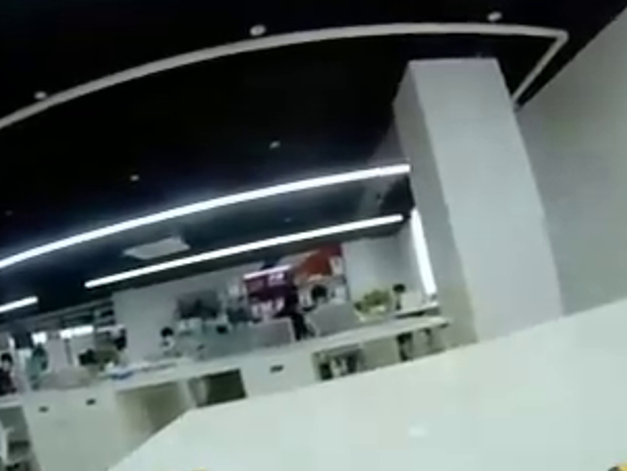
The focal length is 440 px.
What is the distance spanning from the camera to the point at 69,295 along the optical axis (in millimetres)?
5097

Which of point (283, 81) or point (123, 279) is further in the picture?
point (123, 279)

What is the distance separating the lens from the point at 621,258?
2.620m

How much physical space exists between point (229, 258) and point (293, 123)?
2.045m

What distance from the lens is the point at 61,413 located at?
2175mm

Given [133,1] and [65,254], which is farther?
[65,254]

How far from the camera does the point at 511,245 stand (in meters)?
2.684

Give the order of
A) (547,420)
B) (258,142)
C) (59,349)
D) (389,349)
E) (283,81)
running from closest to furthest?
(547,420) < (283,81) < (389,349) < (258,142) < (59,349)

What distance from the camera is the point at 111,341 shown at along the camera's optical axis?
4.980 meters

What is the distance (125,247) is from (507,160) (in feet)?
14.228

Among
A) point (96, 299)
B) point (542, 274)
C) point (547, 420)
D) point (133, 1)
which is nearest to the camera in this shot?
point (547, 420)

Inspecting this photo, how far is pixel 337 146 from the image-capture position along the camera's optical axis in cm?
416.9

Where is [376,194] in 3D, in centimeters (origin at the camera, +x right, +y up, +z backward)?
(70.7, 47.0, -492.3)

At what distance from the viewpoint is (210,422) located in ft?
2.581

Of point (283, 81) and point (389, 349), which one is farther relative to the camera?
point (389, 349)

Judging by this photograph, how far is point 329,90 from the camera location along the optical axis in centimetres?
326.7

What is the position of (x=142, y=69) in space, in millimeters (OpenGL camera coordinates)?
(-1118, 1047, -2505)

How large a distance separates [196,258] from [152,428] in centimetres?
284.2

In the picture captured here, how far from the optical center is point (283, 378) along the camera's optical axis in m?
2.279

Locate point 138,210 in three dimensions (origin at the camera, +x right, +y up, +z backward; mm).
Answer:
(-1946, 298, -4582)

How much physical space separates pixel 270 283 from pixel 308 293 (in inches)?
17.47

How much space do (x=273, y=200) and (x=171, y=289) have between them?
164.0cm

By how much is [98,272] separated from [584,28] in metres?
5.700
